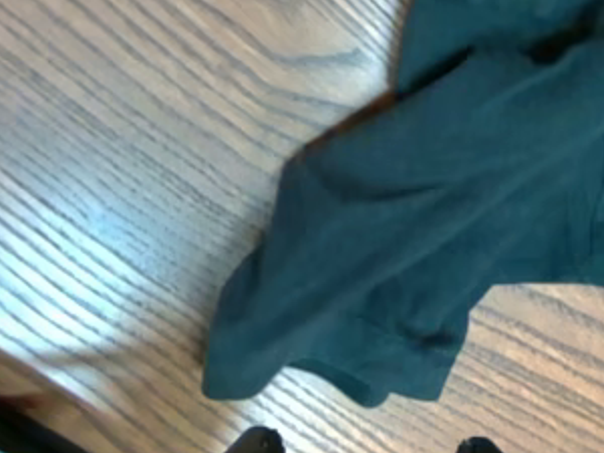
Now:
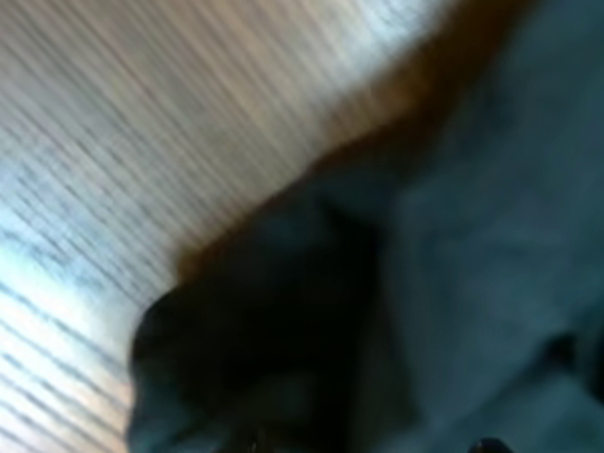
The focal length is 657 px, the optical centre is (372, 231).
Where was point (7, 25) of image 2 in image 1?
out of view
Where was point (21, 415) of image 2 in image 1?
out of view
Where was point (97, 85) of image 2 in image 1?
out of view
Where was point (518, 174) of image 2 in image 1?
out of view
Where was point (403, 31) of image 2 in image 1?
out of view
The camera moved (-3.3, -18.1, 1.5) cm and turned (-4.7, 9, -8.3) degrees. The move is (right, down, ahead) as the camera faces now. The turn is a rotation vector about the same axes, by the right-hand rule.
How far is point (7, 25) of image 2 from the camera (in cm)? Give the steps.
Same point in image 1: out of view, so can't triangulate
Estimated depth ≈ 13.8 cm
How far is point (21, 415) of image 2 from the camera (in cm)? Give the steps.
Same point in image 1: out of view, so can't triangulate
Estimated depth ≈ 17.8 cm
